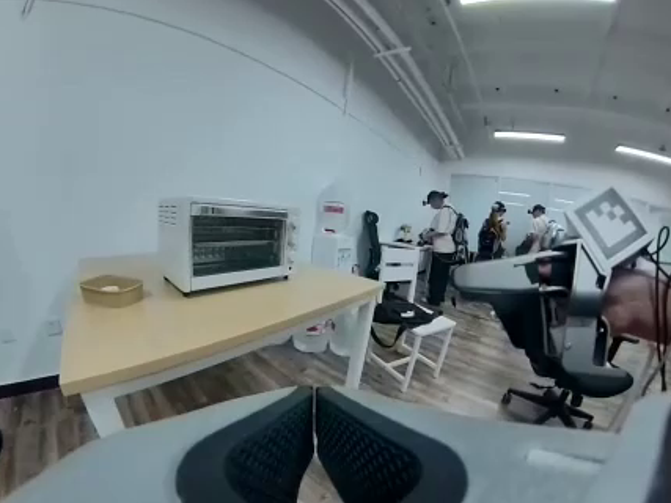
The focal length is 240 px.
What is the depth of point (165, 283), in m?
0.700
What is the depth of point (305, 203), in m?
2.110
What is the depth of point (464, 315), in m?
2.828
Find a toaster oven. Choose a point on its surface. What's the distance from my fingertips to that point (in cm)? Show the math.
Where the fingertips would meet: pixel (329, 382), depth ≈ 11.0 cm
Toaster oven: pixel (227, 244), depth ≈ 68.4 cm
Ahead = object depth - fingertip depth = 68.4 - 11.0 = 57.4 cm
Right of the fingertips ≈ -26.7 cm
Down from the fingertips ≈ -13.9 cm
Straight-line distance = sqrt(ahead^2 + right^2 + down^2) = sqrt(57.4^2 + (-26.7)^2 + (-13.9)^2) = 64.8 cm
